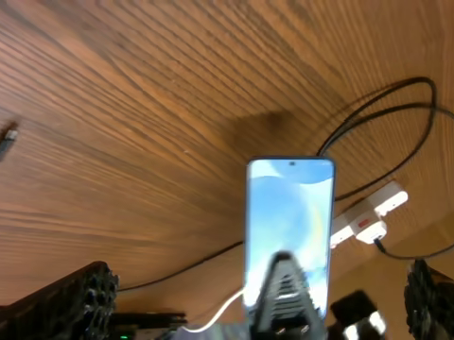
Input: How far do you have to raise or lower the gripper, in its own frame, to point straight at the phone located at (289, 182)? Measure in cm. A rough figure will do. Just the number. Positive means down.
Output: 5
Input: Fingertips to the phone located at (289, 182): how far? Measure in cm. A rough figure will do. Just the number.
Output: 16
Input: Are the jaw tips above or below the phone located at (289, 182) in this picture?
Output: below
